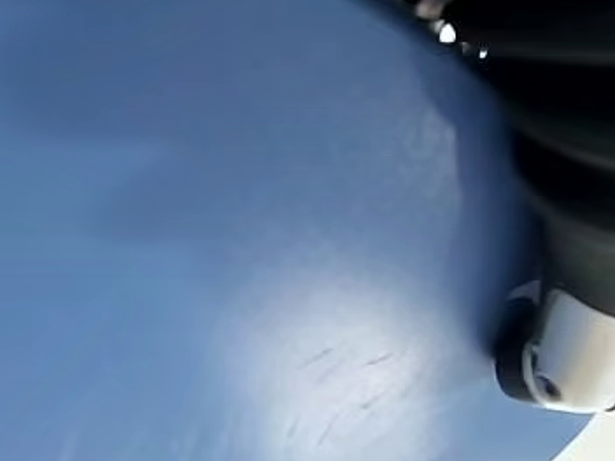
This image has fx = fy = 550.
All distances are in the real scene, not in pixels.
The distance from the point at (382, 409) to the point at (232, 411) is 29 mm.
The distance from the point at (377, 232) to the point at (0, 337) is 48 mm.
The distance from the point at (531, 333) to the point at (256, 114) is 66 mm.
The point at (0, 337) is at a depth of 64 mm.
The point at (531, 333) and the point at (601, 216) differ in depth, and the closer of them is the point at (601, 216).
